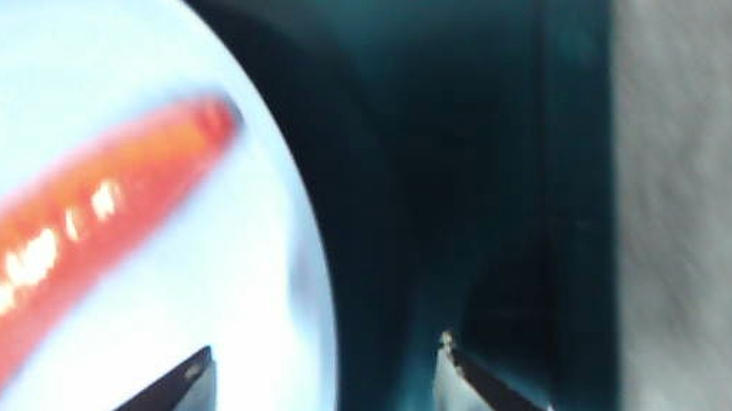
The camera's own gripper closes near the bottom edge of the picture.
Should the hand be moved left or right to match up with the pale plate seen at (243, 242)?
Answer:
left
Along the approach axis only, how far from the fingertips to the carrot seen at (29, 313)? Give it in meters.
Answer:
0.042
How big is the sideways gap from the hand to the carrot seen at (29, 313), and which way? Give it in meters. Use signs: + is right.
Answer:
-0.076
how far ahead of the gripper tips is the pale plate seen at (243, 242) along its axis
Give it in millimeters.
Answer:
43
